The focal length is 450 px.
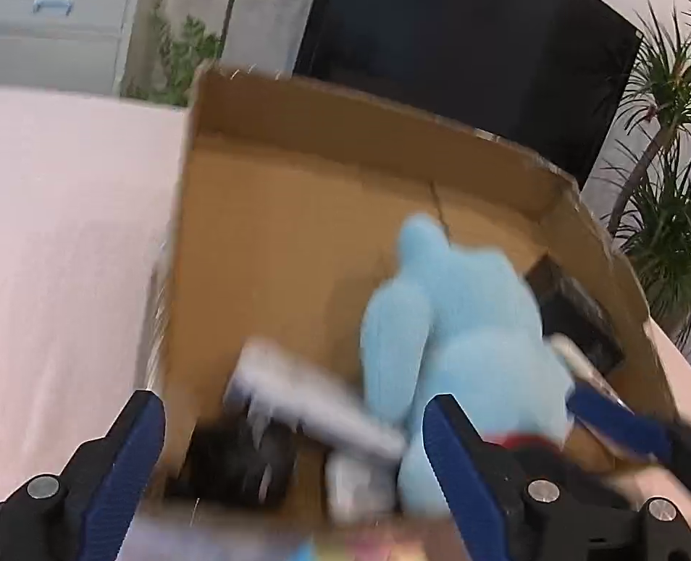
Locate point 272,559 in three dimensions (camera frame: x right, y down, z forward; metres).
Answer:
(-0.035, 0.150, 0.204)

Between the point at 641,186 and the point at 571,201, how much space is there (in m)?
1.199

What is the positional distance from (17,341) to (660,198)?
5.591 ft

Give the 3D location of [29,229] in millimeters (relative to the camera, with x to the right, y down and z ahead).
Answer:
(-300, -50, 347)

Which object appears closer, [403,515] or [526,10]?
[403,515]

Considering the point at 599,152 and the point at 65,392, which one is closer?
the point at 65,392

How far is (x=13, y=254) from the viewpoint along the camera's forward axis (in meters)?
0.312

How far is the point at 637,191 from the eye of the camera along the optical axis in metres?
1.358

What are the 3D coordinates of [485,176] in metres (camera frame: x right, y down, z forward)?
(0.161, -0.116, 0.480)

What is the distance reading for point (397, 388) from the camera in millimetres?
235

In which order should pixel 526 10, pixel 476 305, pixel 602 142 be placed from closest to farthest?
pixel 476 305 < pixel 526 10 < pixel 602 142

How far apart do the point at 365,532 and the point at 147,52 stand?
4.087 feet

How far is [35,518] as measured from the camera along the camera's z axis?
5.6cm

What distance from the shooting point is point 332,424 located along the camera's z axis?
0.706 ft

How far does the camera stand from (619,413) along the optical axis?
182 mm

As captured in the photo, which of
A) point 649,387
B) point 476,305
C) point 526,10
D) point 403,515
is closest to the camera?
point 403,515

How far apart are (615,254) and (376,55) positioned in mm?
861

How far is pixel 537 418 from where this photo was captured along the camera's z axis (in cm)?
22.3

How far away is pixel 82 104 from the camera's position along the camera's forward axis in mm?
674

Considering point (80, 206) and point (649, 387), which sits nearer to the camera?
point (649, 387)

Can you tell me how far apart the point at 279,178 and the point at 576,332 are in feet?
0.948

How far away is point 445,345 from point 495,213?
28.9 cm

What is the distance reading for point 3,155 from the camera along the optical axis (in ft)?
1.441
